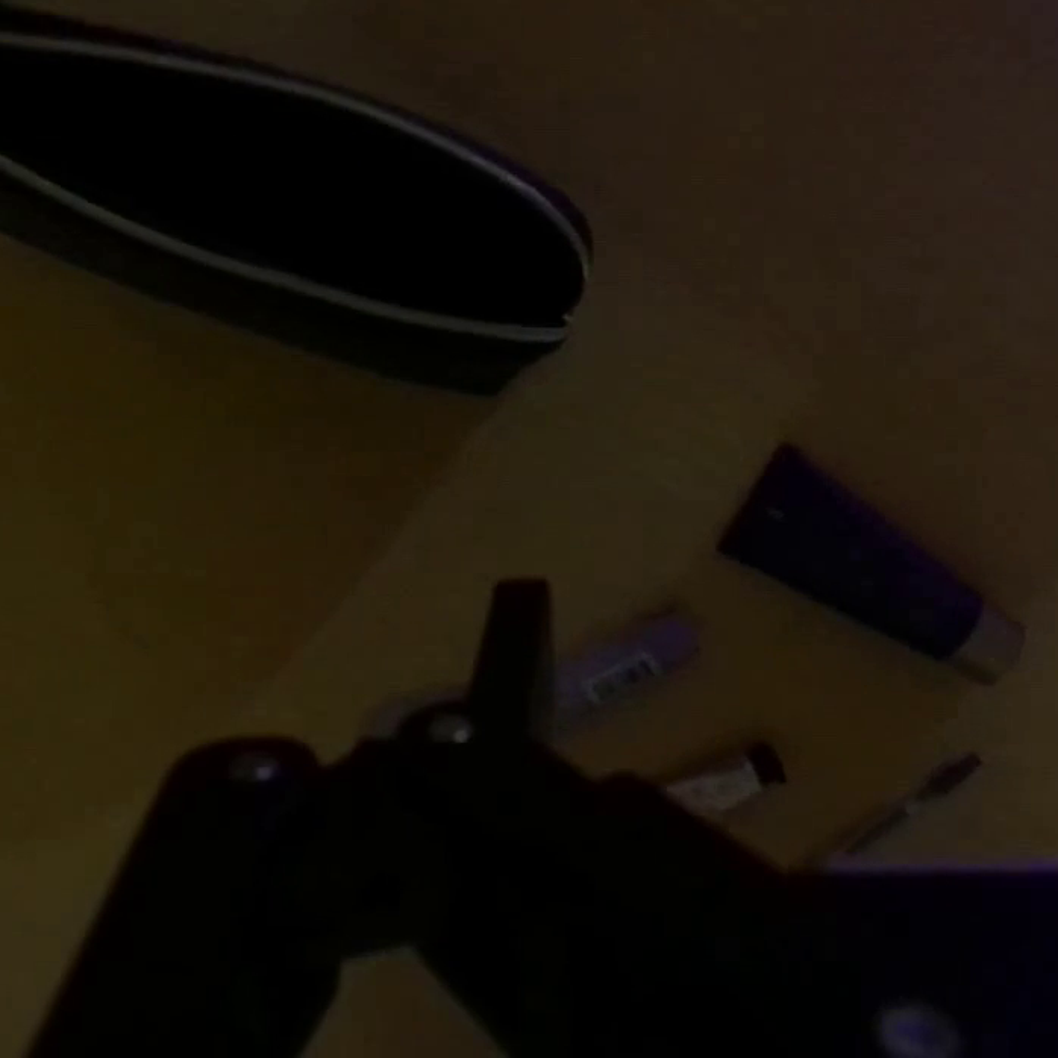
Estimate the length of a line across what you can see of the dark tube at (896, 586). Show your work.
Physical size: about 12.3 cm
Edges: (747, 494), (1014, 659)
Size in the image = sqrt((1014 - 747)^2 + (659 - 494)^2) = 314 px
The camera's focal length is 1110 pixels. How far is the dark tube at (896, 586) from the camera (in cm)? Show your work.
Distance = focal length * physical size / size in the image = 1110 * 12.3 / 314 = 43.5 cm
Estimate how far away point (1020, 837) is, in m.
0.464
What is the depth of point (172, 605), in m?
0.393
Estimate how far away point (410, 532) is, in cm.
39.7
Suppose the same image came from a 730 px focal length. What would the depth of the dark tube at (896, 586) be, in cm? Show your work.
Distance = focal length * physical size / size in the image = 730 * 12.3 / 314 = 28.6 cm
